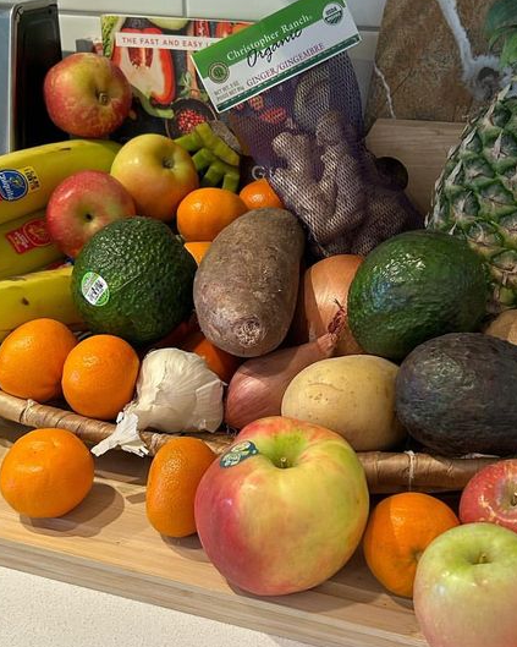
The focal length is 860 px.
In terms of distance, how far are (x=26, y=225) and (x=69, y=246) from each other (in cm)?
7

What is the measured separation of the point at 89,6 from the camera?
112cm

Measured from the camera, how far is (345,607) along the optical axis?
623 millimetres

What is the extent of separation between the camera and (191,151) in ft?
3.45

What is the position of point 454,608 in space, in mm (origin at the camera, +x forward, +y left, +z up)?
(536, -124, -180)

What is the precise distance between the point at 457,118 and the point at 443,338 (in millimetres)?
386

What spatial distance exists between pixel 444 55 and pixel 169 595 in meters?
0.65

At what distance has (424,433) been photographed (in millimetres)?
664

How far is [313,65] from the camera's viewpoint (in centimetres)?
92

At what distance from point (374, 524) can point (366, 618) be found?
0.22 ft

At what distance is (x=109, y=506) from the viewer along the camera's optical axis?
0.73 meters

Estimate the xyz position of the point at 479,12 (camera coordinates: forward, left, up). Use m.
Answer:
(0.92, -0.24, 0.33)

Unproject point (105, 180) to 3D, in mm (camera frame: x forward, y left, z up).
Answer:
(934, 164, 154)

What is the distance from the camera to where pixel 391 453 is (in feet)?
2.28

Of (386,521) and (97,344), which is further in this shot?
(97,344)

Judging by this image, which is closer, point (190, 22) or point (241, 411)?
point (241, 411)

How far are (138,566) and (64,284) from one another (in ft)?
1.16

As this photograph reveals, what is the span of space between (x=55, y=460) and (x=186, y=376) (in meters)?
0.13

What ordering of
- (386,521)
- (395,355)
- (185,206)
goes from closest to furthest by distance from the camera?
(386,521)
(395,355)
(185,206)

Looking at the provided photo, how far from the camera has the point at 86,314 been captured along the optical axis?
2.71 ft

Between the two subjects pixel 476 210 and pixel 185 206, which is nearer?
pixel 476 210

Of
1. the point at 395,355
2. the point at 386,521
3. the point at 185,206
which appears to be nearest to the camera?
the point at 386,521

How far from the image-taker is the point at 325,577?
0.62 meters
